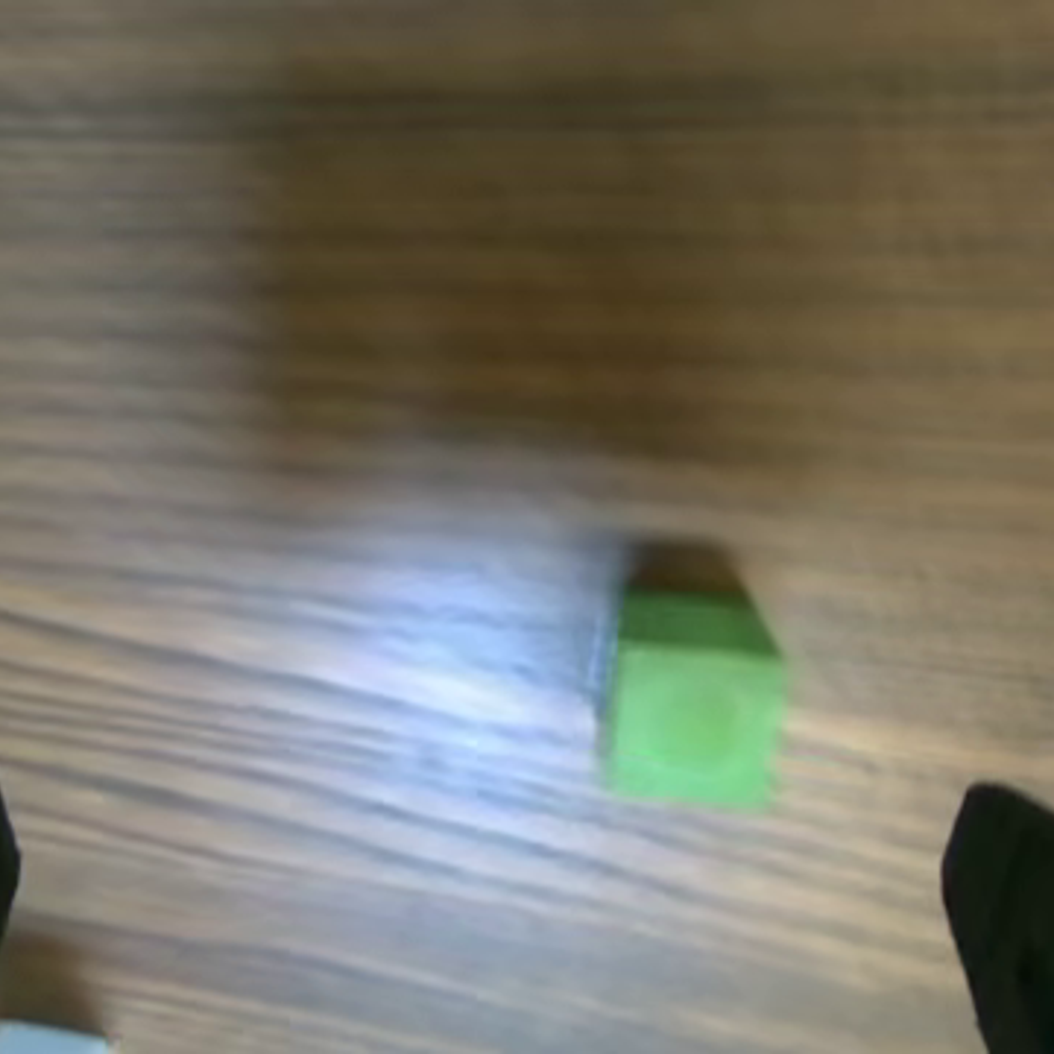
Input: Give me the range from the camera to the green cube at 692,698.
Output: Around 15.4 centimeters.
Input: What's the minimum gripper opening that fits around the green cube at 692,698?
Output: Around 2.8 centimeters.
